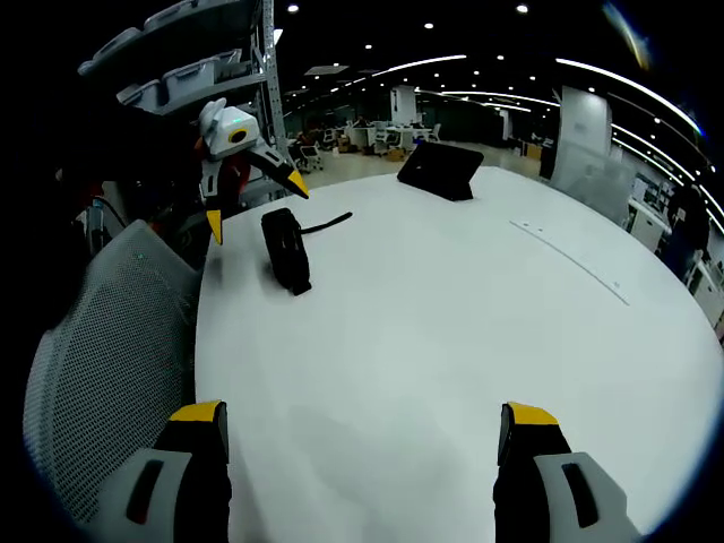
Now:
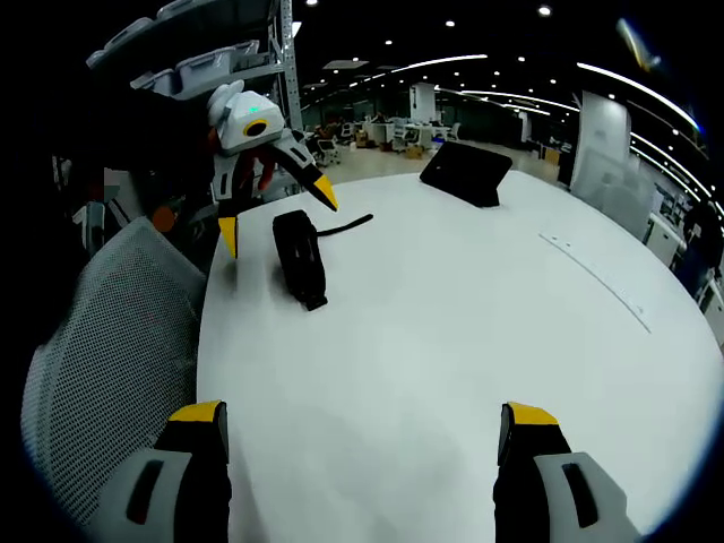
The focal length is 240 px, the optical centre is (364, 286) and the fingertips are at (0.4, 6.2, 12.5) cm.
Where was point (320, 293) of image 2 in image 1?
[306, 282]
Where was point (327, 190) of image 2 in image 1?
[299, 182]
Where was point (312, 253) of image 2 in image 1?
[297, 243]
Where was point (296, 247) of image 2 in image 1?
[283, 238]
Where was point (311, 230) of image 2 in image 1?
[295, 225]
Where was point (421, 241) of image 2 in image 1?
[398, 233]
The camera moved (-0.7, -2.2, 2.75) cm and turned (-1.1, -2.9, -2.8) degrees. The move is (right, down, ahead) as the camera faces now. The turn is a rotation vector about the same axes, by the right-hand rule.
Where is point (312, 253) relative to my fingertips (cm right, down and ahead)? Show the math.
Match in image 1: (297, 243)
Lens distortion: too large to triangulate
Depth by eye ≈ 25.7 cm
Right of the camera = (x - centre x) × depth / focal length = (312 - 364) × 25.7 / 240 = -5.6 cm
Down from the camera = (y - centre y) × depth / focal length = (253 - 286) × 25.7 / 240 = -3.5 cm
Offset = (right, down, depth) - fingertips = (-5.6, -3.5, 25.7) - (0.4, 6.2, 12.5) = (-6.0, -9.7, 13.2) cm
Is that point where the fingertips would close? no
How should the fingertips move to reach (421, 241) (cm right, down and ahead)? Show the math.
Match in image 1: (398, 233)
Lens distortion: small
Without the rotation = (398, 233) rotated by (1.1, 2.9, 2.8) degrees = (413, 230)
Shift in y = 230 - 241 = -11 px
Pixels from centre = 230 - 286 = -56 px
Depth = (focal length × move down - pixels from centre × move ahead) / shift = (240 × (-2.2) - (-56) × 2.75) / (-11) = (-528 - (-154)) / (-11) = -374 / (-11) = 34.0 cm
Right of the camera ≈ 8.3 cm
Down from the camera ≈ -6.6 cm
Offset = (right, down, depth) - fingertips = (8.3, -6.6, 34.0) - (0.4, 6.2, 12.5) = (7.9, -12.8, 21.5) cm
Is that point where the fingertips would close? no
